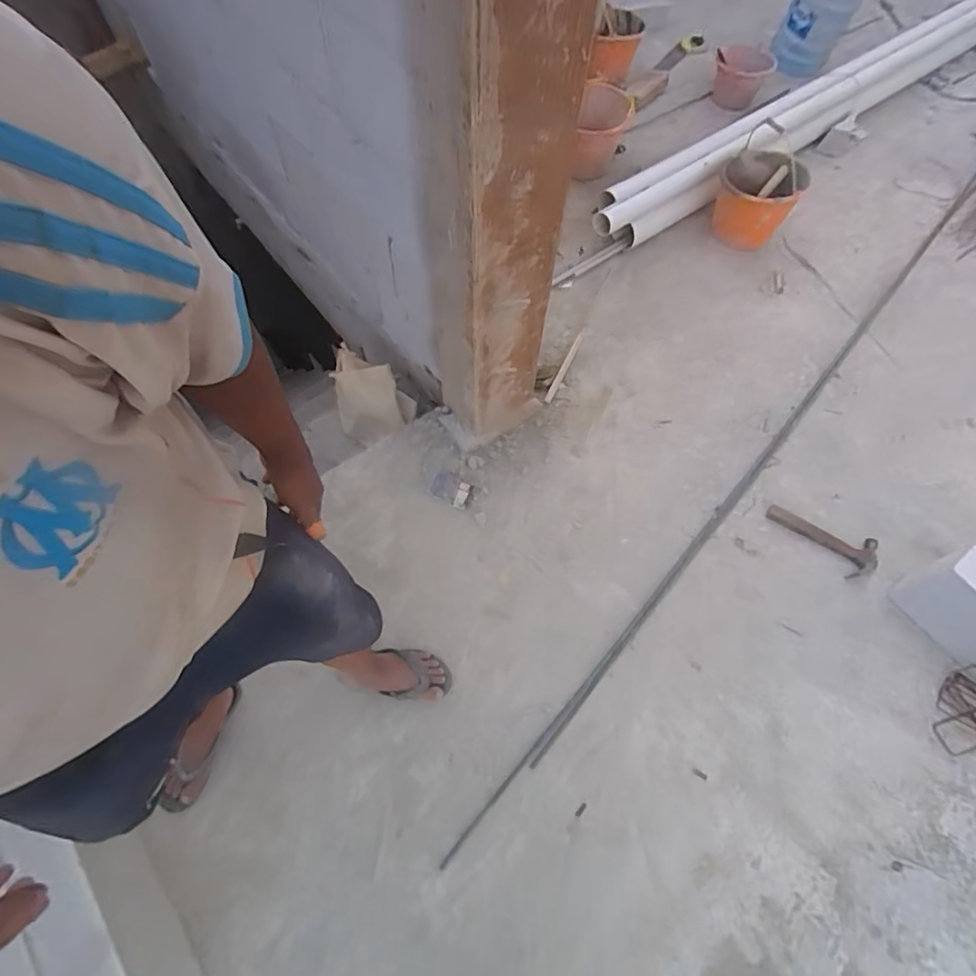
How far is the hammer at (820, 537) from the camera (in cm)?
141.6
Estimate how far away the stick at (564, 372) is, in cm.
173.6
